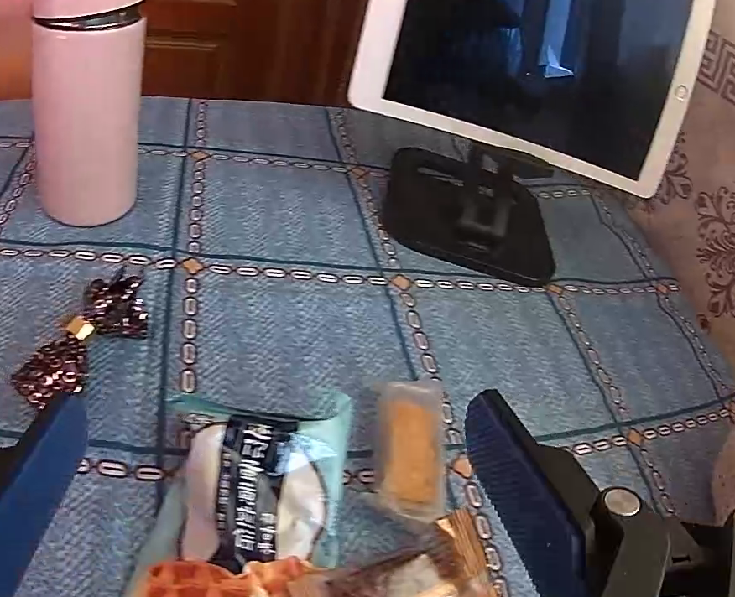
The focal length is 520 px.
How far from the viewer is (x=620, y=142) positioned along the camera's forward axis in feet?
1.031

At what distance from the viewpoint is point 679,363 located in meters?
0.335

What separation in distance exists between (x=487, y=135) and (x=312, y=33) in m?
0.611

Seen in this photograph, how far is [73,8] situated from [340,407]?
0.218 meters

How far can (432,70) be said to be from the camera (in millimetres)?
287

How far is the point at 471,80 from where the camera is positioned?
0.291 meters

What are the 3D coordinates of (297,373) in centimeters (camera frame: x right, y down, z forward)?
(-3.3, 3.6, 24.7)

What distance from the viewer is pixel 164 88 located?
79.4cm

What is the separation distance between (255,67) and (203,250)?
647 millimetres

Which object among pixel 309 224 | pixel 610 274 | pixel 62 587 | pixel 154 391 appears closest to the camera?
pixel 62 587

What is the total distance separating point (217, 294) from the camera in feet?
0.873

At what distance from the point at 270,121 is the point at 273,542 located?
35.8 centimetres

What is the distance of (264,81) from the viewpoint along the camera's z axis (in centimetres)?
83.1

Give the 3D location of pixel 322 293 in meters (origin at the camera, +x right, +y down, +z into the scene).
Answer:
(-0.025, -0.003, 0.292)

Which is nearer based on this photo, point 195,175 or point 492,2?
point 492,2

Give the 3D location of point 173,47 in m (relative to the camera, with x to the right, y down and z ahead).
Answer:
(-0.316, -0.425, 0.749)

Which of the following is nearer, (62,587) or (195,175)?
(62,587)

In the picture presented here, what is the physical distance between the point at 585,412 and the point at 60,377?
0.890ft

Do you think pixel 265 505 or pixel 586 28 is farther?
pixel 586 28

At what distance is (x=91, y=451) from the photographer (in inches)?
7.17

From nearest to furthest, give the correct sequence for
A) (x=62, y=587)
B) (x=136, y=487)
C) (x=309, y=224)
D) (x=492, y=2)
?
(x=62, y=587)
(x=136, y=487)
(x=492, y=2)
(x=309, y=224)

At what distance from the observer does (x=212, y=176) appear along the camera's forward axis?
13.51 inches

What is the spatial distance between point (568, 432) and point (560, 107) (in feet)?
0.645
